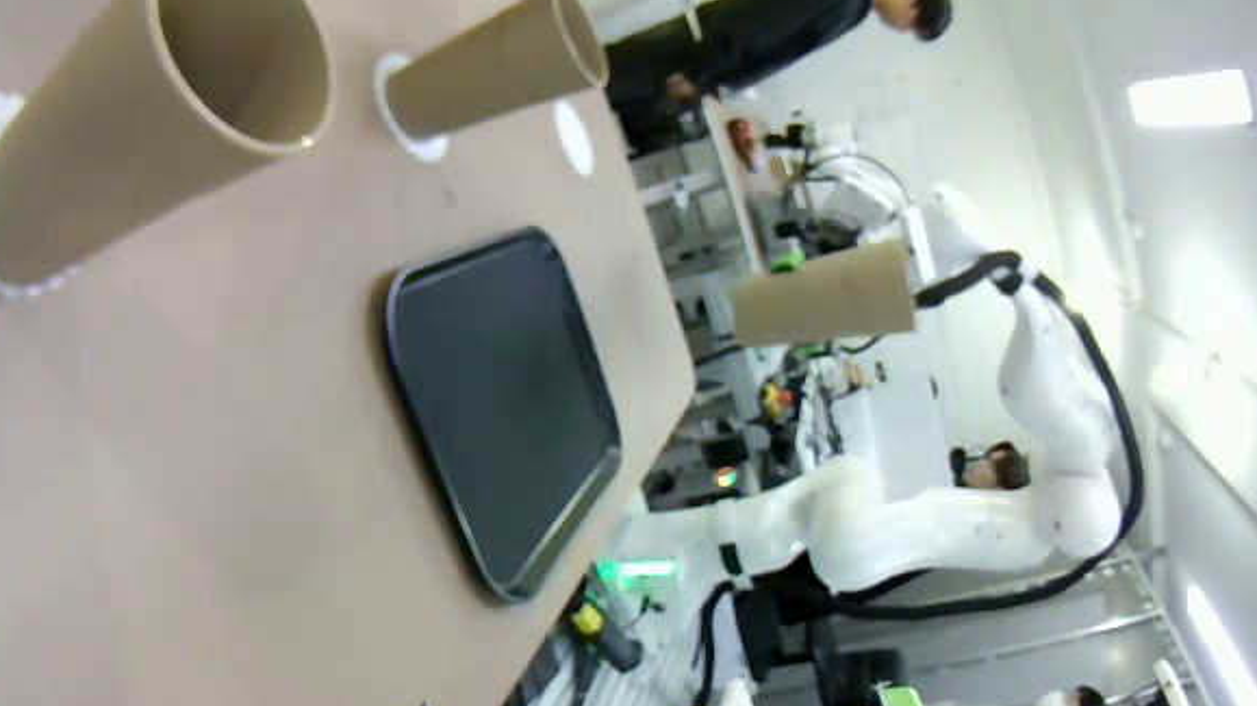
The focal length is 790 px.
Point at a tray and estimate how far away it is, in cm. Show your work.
Location: (504, 402)
Endpoints: (456, 254), (559, 556)
Size in the image = √((559 − 456)² + (556 − 254)²) = 319 px
Physical size ≈ 26.3 cm
Depth = focal length × physical size ÷ size in the image = 790 × 26.3 ÷ 319 = 65.1 cm
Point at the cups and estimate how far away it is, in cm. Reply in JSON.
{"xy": [144, 109], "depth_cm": 18.9}
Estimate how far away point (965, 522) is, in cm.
95.4
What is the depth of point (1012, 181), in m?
4.340
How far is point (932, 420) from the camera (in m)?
2.464
